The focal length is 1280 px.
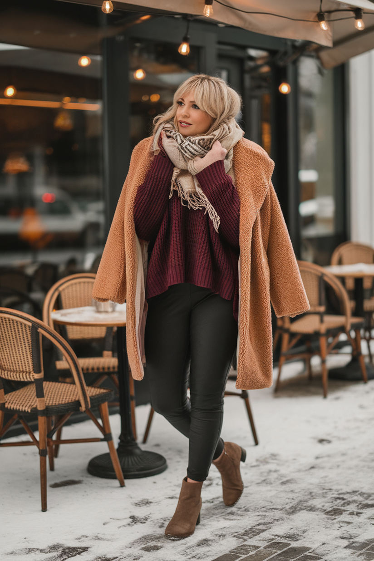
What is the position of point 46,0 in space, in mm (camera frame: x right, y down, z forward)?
(-917, -1826, 8340)

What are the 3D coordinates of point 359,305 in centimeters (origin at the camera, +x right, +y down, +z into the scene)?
(151, 22, 1119)

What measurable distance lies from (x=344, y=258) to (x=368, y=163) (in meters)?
1.86

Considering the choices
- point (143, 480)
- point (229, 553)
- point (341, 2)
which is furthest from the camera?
point (341, 2)

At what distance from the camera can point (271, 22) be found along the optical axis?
796cm

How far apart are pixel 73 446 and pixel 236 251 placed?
3.01m

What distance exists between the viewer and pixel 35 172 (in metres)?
8.45

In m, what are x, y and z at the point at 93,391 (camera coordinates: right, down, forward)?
(-0.46, 0.55, 6.35)

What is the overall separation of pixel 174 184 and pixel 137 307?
51 centimetres

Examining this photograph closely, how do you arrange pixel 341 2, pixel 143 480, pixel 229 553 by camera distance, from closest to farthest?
pixel 229 553, pixel 143 480, pixel 341 2

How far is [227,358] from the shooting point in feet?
16.4

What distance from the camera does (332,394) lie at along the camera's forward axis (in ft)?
32.6

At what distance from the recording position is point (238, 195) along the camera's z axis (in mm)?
4836

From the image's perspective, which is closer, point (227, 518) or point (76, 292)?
point (227, 518)

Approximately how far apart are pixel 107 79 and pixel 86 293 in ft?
5.79

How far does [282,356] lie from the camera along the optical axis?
10019mm

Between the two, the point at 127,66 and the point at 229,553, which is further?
the point at 127,66

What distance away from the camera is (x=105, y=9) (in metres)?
6.92

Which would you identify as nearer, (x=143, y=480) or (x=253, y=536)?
(x=253, y=536)

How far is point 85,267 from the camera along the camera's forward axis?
9065mm

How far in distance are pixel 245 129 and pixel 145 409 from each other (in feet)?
10.8

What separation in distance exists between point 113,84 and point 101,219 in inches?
38.5

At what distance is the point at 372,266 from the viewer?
1159 centimetres
